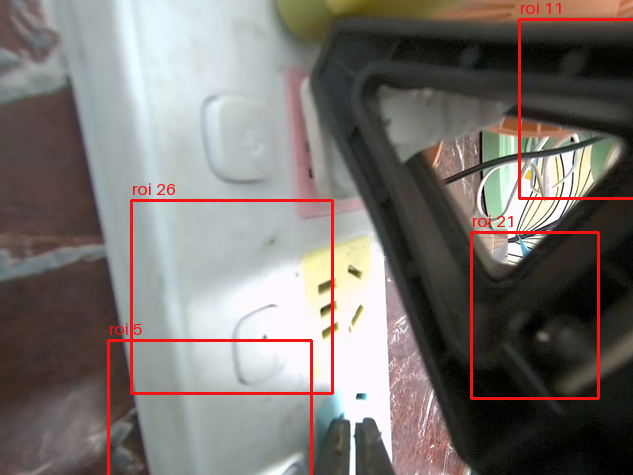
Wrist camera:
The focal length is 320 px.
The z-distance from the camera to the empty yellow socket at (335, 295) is 3.6 inches.
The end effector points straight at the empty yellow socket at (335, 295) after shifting 0.2 inches to the left and 1.5 inches up.
